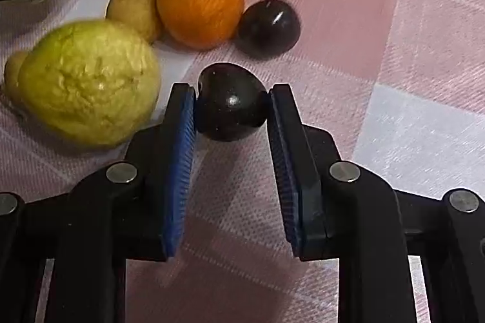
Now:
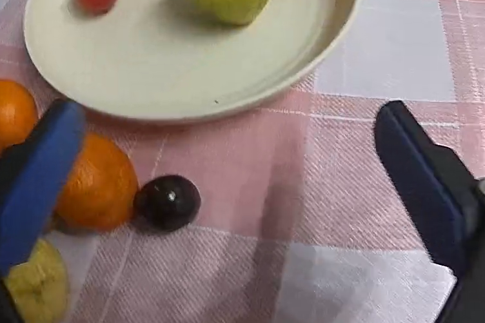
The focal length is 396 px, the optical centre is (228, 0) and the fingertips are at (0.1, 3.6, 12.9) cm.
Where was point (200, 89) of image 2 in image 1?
out of view
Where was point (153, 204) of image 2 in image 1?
[260, 21]
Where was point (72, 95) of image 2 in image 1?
out of view
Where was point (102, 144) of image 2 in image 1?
out of view
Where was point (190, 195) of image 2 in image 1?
[294, 20]
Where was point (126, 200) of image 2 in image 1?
[235, 12]
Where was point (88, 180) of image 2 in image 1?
out of view
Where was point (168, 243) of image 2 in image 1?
[264, 65]
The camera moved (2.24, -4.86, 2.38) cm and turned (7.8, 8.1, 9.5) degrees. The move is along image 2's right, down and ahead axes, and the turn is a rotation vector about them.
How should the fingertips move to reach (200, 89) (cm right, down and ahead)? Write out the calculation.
Match in image 1: out of view, so can't triangulate
Estimated depth: about 19.3 cm
Right of the camera = (x - centre x) * depth / focal length = (200 - 228) * 19.3 / 396 = -1.4 cm
Down from the camera = (y - centre y) * depth / focal length = (89 - 0) * 19.3 / 396 = 4.3 cm
From the fingertips = (right, down, depth) - fingertips = (-1.4, 4.3, 19.3) - (0.1, 3.6, 12.9) = (-1.5, 0.7, 6.4) cm
Would closing now pinch that exact spot? no
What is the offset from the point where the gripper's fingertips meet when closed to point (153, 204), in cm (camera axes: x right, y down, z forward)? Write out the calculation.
Match in image 1: (260, 21)
Lens distortion: too large to triangulate
Estimated depth: about 13.4 cm
Right of the camera: about -2.8 cm
Down from the camera: about 7.7 cm
From the fingertips = (right, down, depth) - fingertips = (-2.8, 7.7, 13.4) - (0.1, 3.6, 12.9) = (-2.9, 4.1, 0.5) cm
Would closing now pinch that exact spot? no
